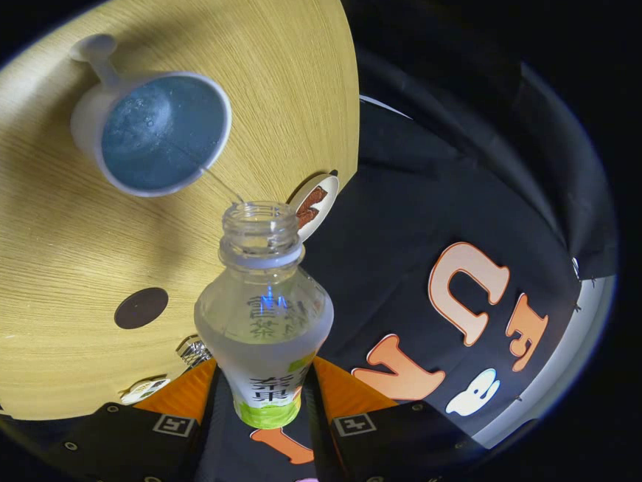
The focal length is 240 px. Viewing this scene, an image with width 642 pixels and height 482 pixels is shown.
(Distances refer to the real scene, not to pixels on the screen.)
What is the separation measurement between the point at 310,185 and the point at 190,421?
0.44m

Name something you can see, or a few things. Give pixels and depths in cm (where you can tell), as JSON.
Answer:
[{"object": "desk", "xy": [10, 225]}, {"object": "open juice bottle", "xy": [263, 306], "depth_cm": 8.5}, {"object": "white cup", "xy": [154, 133]}, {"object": "coaster", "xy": [316, 203], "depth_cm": 52.6}]

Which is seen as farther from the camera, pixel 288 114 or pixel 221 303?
pixel 288 114

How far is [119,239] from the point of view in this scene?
190mm

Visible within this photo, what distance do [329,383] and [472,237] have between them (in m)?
0.84

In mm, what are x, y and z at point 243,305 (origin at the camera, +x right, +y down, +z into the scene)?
(-28, 27, 84)

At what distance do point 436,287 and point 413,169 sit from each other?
48.8cm

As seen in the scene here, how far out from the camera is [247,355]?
7.9cm

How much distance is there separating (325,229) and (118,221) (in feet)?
2.07

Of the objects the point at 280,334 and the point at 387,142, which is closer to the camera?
the point at 280,334

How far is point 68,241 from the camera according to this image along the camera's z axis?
13.3 centimetres

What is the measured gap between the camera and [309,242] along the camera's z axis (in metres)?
0.76

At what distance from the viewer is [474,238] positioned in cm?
73.3

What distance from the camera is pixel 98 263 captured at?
18.0cm

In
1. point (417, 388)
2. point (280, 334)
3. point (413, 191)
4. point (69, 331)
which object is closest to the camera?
point (280, 334)

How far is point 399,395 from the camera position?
0.56m

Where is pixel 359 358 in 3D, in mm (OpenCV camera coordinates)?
(127, 376, 614)

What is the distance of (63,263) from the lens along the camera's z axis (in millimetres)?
137
